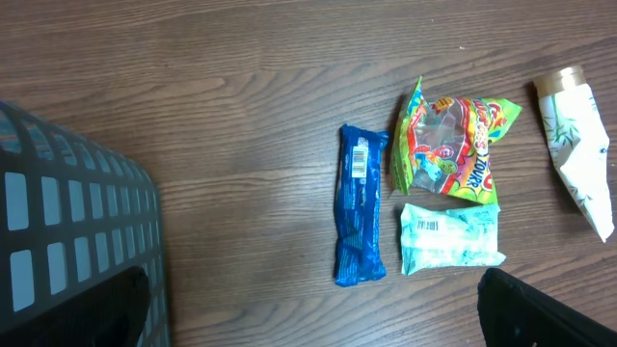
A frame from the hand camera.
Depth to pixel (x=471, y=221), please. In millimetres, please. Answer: It's roughly 361 millimeters from the lens.
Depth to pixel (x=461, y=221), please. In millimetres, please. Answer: It's roughly 361 millimeters from the lens.
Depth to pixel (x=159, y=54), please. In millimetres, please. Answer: It's roughly 386 millimeters from the lens.
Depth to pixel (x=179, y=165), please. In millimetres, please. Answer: It's roughly 379 millimeters from the lens.
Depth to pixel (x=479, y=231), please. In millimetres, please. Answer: It's roughly 357 millimeters from the lens.
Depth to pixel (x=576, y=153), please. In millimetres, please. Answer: It's roughly 371 millimeters from the lens.
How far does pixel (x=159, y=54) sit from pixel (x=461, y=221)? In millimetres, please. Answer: Estimated: 416 millimeters.
